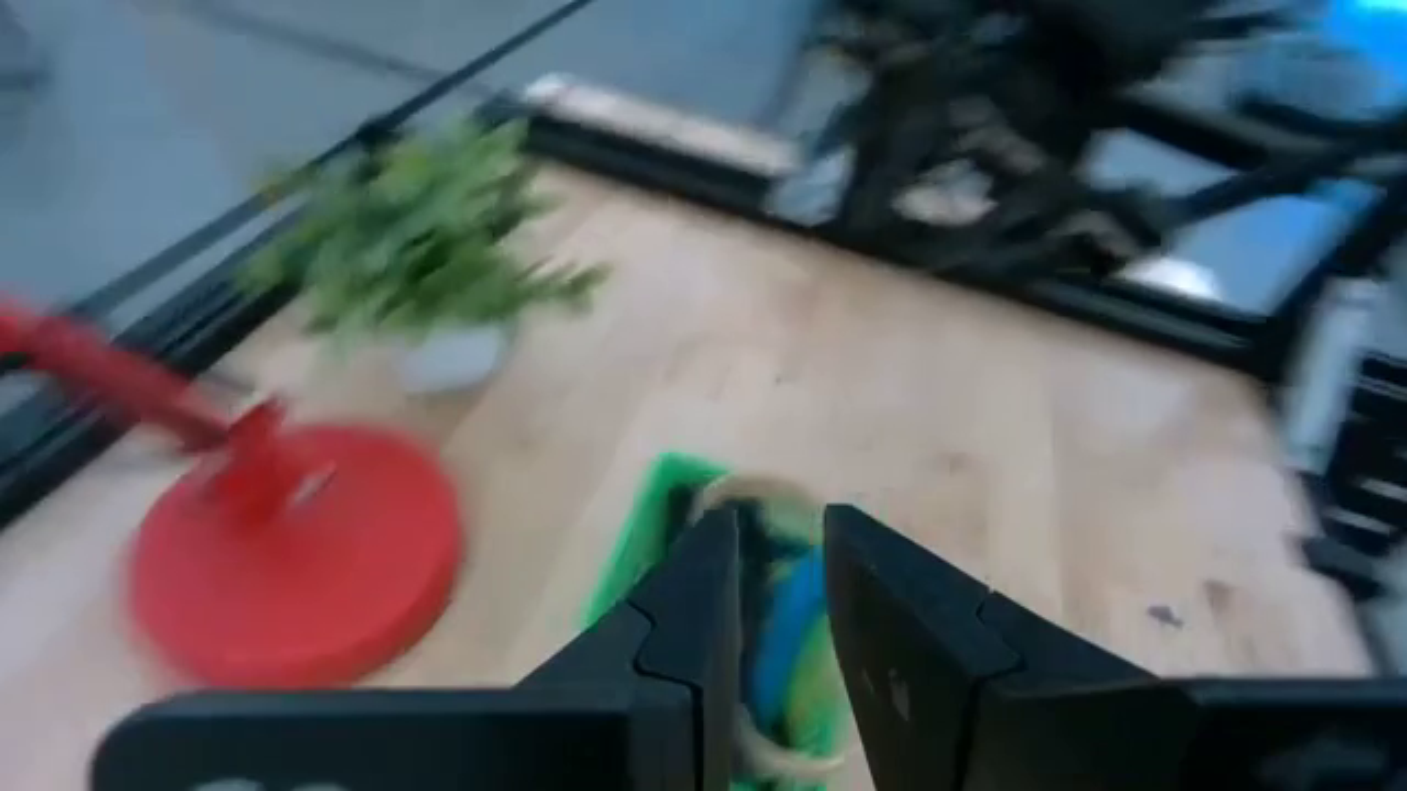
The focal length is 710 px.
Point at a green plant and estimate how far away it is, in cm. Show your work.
Location: (403, 264)
Endpoints: (249, 266), (549, 209)
Apparent size = √((549 − 249)² + (266 − 209)²) = 305 px
Physical size ≈ 16.1 cm
Depth = focal length × physical size / apparent size = 710 × 16.1 / 305 = 37.5 cm
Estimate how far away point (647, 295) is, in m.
0.552
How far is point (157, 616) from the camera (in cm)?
30.0
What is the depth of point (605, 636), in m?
0.066
